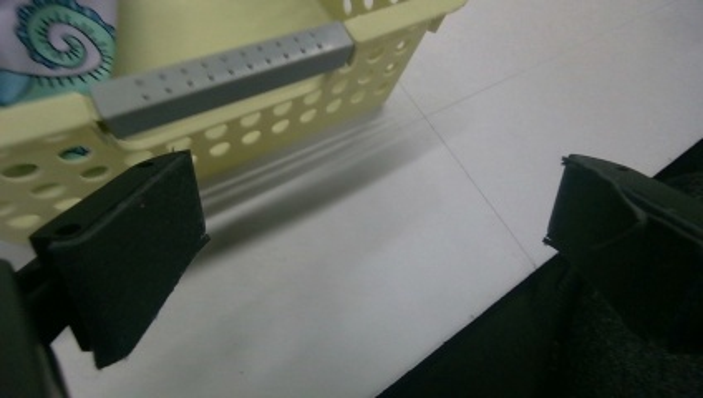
Operator: Would you mind estimating how wide the grey perforated strip is? (Unit: inches) Return JSON.
Robot: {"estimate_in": 0.5}
Operator: Give me the longest visible dimension of the grey perforated strip. (Unit: inches) Return JSON.
Robot: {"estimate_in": 3.0}
